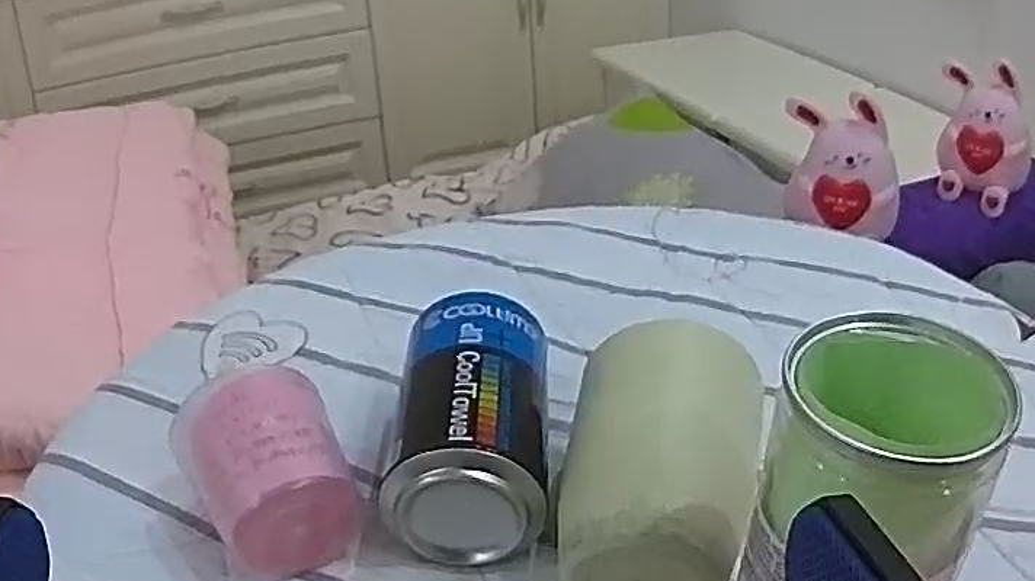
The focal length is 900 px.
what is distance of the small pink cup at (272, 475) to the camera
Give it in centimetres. 32.4 centimetres.
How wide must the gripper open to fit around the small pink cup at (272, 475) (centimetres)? I'd say 6.0 centimetres.
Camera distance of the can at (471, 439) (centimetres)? The depth is 31.7 centimetres.
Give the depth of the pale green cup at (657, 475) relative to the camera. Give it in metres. The camera is 0.289 metres from the pale green cup at (657, 475).
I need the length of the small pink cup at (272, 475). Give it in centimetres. About 8.7 centimetres.
